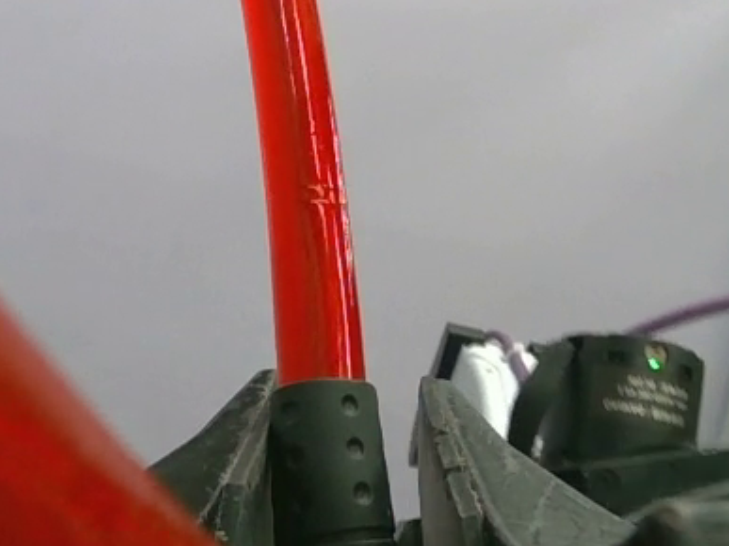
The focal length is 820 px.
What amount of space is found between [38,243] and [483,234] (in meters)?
0.472

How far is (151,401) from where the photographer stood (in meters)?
0.860

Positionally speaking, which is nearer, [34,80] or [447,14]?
[447,14]

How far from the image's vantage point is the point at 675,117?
79.4 cm

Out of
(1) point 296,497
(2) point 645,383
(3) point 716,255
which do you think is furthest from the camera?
(3) point 716,255

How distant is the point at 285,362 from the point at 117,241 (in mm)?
788

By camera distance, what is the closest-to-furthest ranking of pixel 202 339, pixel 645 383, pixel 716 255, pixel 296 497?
pixel 296 497 < pixel 645 383 < pixel 716 255 < pixel 202 339

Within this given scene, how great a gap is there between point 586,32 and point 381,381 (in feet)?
1.314

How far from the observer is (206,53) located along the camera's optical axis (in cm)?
85.1

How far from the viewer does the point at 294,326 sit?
0.390ft

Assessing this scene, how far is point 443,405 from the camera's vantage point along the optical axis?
124 millimetres

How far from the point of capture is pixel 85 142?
868mm

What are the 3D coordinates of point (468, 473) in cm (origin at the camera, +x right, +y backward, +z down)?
(1.2, -9.7, 2.4)

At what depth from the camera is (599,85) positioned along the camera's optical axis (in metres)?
0.802

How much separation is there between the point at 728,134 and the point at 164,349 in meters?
0.607

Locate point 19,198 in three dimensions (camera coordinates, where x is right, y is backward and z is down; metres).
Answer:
(-0.371, -0.877, -0.080)

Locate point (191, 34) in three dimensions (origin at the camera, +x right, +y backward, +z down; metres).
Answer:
(-0.181, -0.853, -0.248)

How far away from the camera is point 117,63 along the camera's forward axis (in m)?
0.863

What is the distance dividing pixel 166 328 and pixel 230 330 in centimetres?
6.9

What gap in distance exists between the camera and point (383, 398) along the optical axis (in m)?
0.827

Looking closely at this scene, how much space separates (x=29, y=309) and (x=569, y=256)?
0.572 meters

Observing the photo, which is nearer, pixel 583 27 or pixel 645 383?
pixel 645 383
